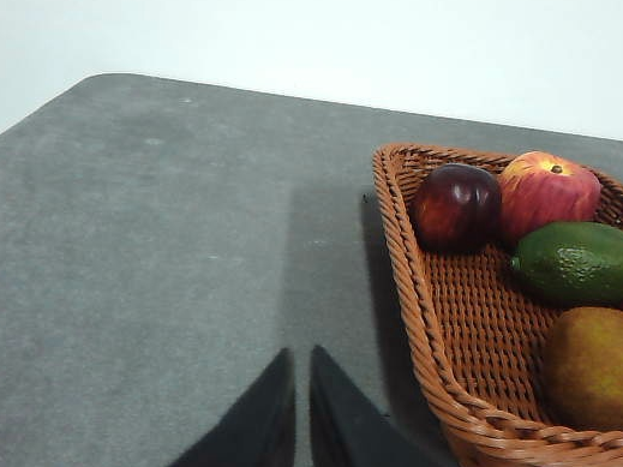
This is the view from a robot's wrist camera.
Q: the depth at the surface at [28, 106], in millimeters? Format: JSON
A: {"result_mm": 731}
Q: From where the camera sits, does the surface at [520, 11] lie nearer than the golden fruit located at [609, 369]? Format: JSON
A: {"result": false}
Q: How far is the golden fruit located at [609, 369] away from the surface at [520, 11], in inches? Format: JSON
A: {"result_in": 21.4}
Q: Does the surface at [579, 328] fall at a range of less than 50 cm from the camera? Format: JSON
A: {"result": true}
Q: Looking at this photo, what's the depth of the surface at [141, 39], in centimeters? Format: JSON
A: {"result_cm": 68.6}
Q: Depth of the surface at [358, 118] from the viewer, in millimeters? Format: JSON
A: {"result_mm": 679}
